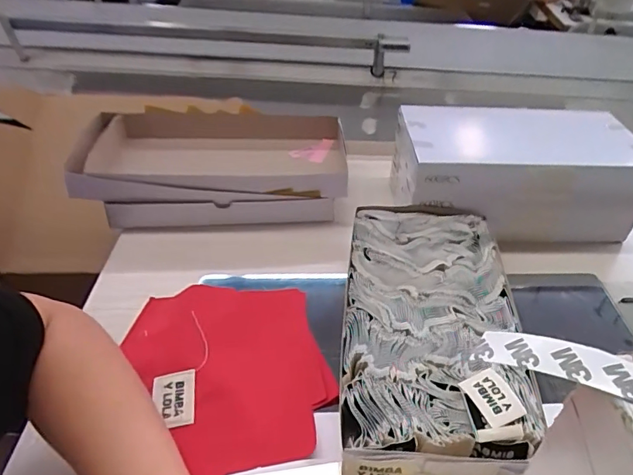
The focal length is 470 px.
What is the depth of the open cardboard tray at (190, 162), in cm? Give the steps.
Endpoints: (65, 171), (347, 164)
True size ≈ 38.5 cm
Size in pixels = √((347 − 65)² + (171 − 164)²) = 282 px
Distance from the camera = focal length × true size / size in pixels = 470 × 38.5 / 282 = 64.2 cm
